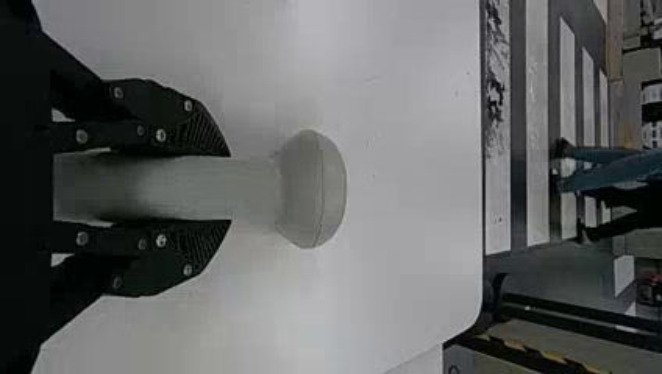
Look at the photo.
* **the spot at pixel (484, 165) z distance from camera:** 2.162 metres
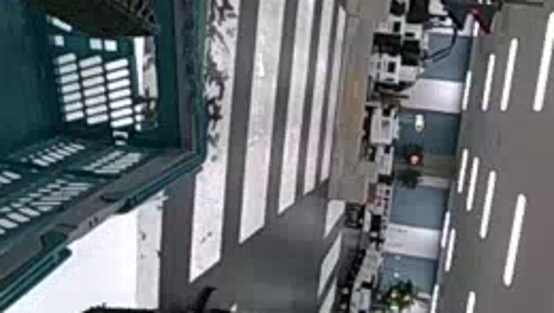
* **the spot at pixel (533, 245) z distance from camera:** 5.088 metres
